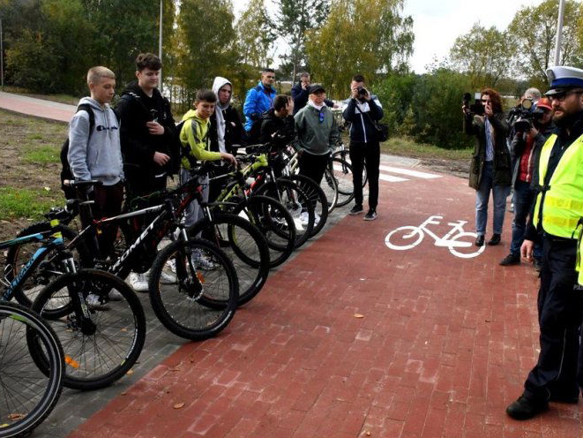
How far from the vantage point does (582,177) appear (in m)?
3.74

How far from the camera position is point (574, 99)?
161 inches

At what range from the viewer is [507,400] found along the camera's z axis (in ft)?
13.7

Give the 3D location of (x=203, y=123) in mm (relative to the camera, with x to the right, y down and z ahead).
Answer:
(-922, -1005, 6520)

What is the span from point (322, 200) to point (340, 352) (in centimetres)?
328

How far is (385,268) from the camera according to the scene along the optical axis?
7072 millimetres

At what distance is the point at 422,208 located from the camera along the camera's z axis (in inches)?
406

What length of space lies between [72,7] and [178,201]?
147 feet

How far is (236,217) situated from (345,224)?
3615 mm

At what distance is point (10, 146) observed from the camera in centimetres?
1453

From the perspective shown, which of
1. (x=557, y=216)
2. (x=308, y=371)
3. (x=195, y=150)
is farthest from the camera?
(x=195, y=150)

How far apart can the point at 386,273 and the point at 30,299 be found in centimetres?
365

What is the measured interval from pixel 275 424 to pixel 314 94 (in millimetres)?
5618

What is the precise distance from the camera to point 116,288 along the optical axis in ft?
14.1

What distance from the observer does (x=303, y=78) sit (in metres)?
11.0

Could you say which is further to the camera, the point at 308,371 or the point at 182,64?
the point at 182,64

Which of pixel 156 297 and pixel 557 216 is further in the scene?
pixel 156 297

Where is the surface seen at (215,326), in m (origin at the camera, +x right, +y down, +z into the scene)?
(-0.63, 0.89, 5.14)

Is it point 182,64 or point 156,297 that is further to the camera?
point 182,64

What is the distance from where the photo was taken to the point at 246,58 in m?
50.2

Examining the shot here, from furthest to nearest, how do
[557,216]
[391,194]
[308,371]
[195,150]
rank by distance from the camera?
[391,194] > [195,150] > [308,371] > [557,216]

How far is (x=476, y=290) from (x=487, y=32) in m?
47.5

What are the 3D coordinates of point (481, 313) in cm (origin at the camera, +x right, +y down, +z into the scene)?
(183, 92, 584)
